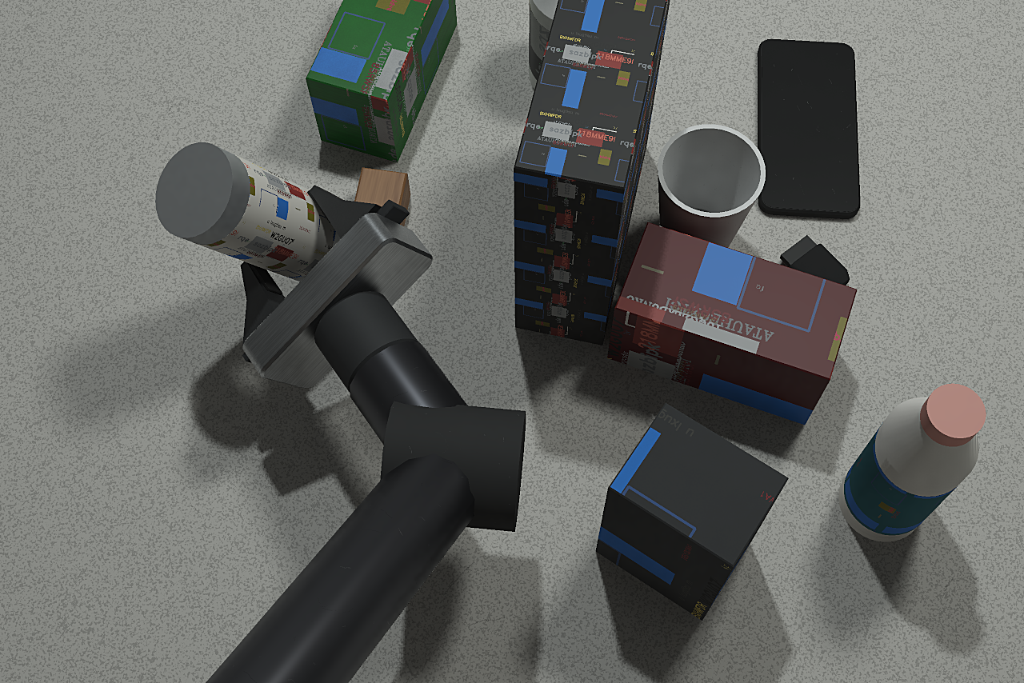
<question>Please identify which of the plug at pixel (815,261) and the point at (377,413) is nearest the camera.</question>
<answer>The point at (377,413).</answer>
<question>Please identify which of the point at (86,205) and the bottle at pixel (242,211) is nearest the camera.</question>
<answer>The bottle at pixel (242,211).</answer>
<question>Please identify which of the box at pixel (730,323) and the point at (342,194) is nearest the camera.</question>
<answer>The box at pixel (730,323).</answer>
